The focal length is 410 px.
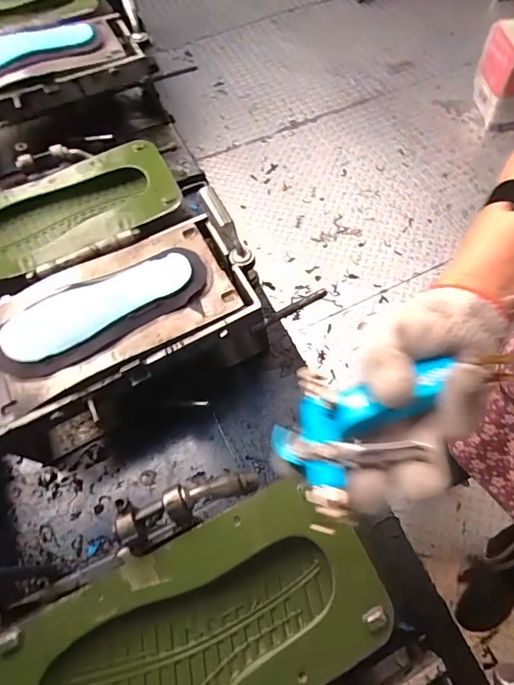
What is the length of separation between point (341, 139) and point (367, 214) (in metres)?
0.607

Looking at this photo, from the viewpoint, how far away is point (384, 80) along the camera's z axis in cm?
238.2

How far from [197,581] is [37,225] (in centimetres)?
59.3

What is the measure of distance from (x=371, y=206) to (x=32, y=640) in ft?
5.851

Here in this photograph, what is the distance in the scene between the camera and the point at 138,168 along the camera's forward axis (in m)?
0.713

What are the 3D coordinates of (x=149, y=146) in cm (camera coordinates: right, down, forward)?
(-17.9, -33.6, 71.3)

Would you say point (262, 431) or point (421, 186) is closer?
point (262, 431)

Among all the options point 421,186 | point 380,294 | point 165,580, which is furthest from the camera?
point 421,186

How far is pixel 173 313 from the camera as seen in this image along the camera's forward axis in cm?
54.5

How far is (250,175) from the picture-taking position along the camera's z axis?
202.6 cm

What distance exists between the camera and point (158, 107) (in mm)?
1090

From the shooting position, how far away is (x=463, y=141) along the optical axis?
1922mm

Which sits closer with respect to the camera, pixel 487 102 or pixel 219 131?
pixel 487 102

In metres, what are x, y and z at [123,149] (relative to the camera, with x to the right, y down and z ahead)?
(-0.220, -0.326, 0.709)

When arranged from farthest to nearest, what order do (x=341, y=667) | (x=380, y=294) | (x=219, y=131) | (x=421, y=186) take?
(x=219, y=131)
(x=421, y=186)
(x=380, y=294)
(x=341, y=667)

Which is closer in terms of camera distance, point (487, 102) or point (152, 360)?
point (152, 360)

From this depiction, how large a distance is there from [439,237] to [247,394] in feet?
4.452

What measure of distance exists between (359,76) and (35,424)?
272.0 cm

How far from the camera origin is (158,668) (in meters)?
0.397

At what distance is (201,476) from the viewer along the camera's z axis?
612 mm

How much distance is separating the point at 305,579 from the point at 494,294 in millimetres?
331

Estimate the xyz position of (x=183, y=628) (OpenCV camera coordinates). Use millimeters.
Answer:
(-69, 280, 409)

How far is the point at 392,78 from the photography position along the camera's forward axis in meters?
2.373
